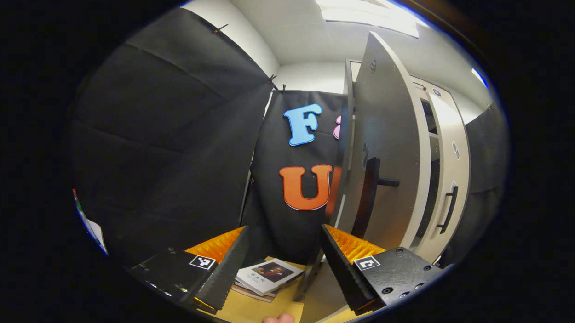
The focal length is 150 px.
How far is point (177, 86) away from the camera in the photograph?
40.6 cm

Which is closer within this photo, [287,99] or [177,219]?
[177,219]

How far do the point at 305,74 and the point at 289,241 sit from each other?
2.37 m

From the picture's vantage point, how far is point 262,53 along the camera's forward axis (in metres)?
1.57

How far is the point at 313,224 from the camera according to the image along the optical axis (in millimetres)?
776

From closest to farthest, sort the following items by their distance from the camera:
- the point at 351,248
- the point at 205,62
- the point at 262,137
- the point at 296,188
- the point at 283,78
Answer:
the point at 351,248
the point at 205,62
the point at 296,188
the point at 262,137
the point at 283,78

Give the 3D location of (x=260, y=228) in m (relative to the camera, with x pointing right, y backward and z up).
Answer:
(-0.173, -0.830, -0.481)

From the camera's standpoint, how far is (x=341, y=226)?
29.5cm

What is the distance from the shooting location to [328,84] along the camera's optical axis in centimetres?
174.4

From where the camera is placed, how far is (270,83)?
3.471 feet

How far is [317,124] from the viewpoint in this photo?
0.98m

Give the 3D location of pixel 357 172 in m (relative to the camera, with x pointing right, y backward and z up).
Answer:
(0.148, -0.286, -0.025)

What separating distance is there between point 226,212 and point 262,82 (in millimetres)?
1056

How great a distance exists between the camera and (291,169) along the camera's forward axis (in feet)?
2.98

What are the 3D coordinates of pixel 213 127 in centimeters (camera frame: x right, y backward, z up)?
(-36.7, -64.9, 19.3)

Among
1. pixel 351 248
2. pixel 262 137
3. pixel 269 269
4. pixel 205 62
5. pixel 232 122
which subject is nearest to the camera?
pixel 351 248

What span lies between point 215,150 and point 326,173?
0.64 m

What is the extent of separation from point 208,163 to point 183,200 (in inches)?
9.20

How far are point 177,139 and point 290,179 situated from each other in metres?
0.67

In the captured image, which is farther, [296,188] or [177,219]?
[296,188]

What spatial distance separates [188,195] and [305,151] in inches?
28.86

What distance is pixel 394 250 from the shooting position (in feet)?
0.20

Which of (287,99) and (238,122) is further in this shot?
(287,99)
